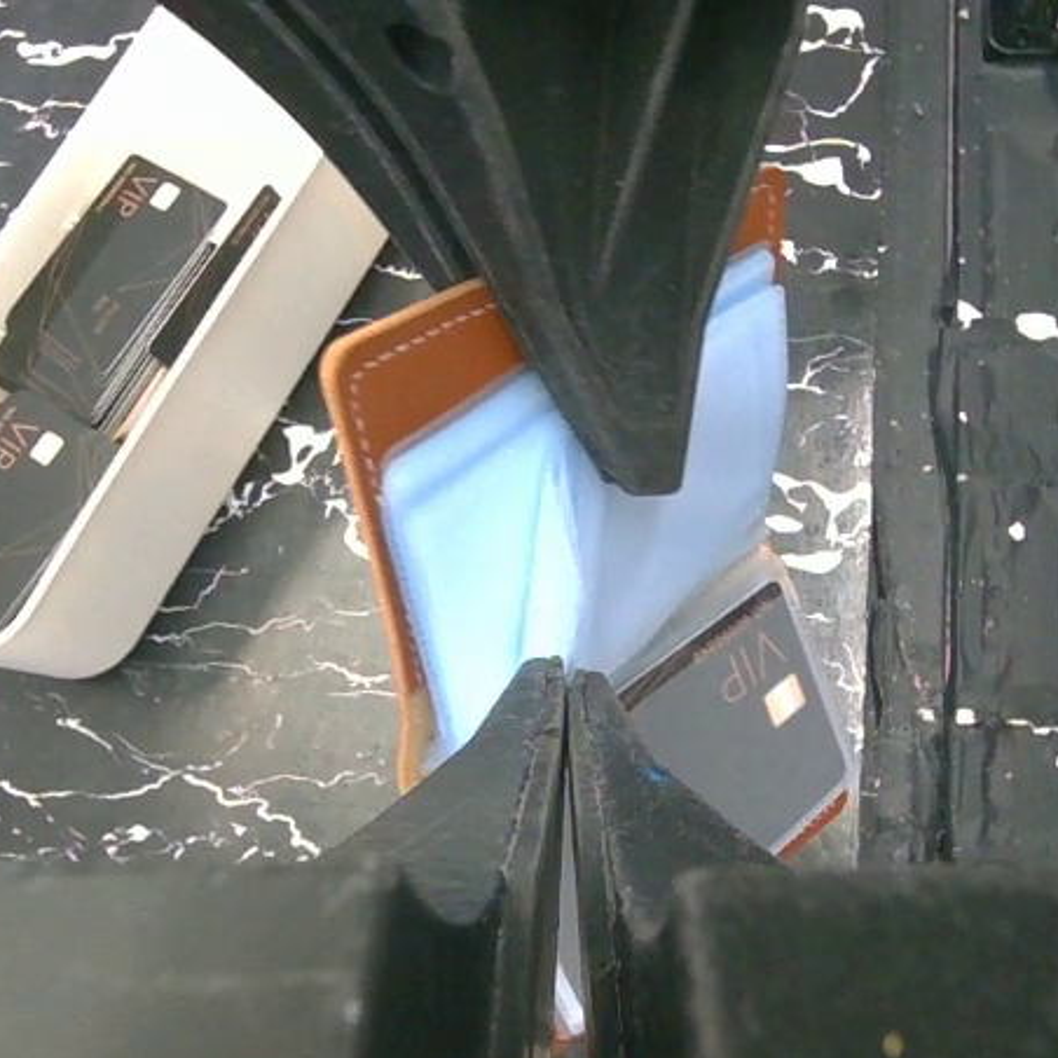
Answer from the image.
Taking its longest dimension, the thin credit card located at (76, 321) measures about 0.103m.
